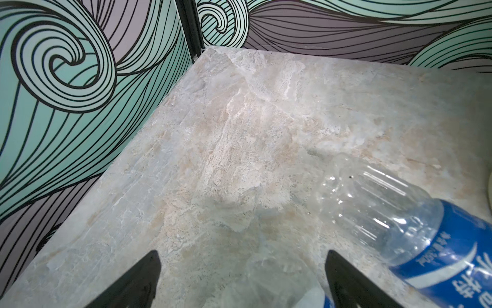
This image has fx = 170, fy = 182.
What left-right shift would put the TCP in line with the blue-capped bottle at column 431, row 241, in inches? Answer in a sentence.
The lateral offset of the blue-capped bottle at column 431, row 241 from the gripper fingertips is 4.8 in right.
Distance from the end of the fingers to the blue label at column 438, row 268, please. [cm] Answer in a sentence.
The blue label at column 438, row 268 sits 12.2 cm from the gripper's fingertips.
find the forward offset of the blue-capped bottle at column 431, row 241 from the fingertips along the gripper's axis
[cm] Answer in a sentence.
Along where the gripper points, the separation between its tips and the blue-capped bottle at column 431, row 241 is 1.3 cm.
